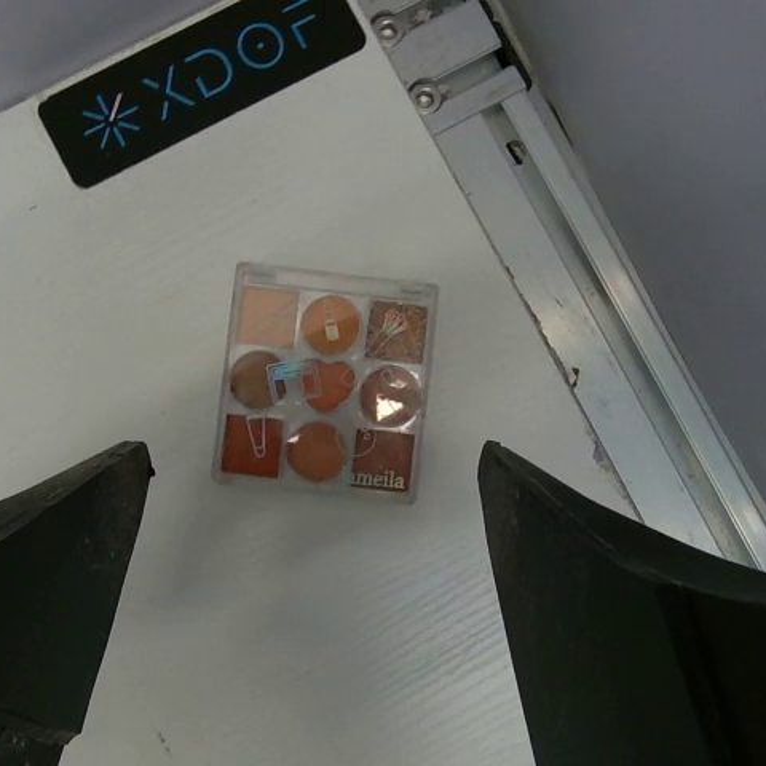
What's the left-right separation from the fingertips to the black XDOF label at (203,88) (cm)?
4.1 cm left
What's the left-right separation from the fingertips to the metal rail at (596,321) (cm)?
9.8 cm right
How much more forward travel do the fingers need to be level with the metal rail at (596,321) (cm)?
8.0 cm
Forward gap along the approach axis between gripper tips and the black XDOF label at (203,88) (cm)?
13.3 cm
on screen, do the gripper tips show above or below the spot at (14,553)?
above
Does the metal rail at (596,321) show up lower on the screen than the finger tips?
no
